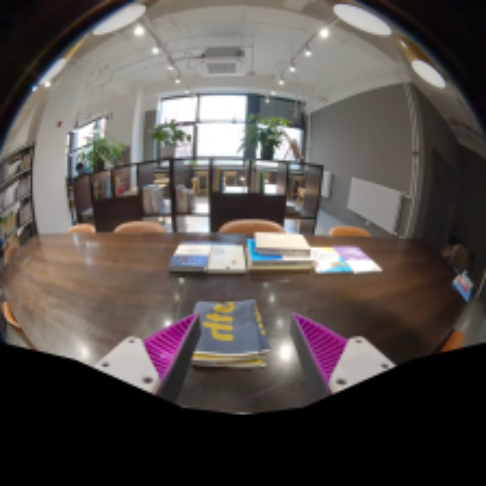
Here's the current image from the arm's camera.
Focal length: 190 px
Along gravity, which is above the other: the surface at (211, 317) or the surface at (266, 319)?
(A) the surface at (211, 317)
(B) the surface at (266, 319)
(A)

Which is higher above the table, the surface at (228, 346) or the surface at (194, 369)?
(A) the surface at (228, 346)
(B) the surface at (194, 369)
(A)

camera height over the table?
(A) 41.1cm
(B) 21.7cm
(A)

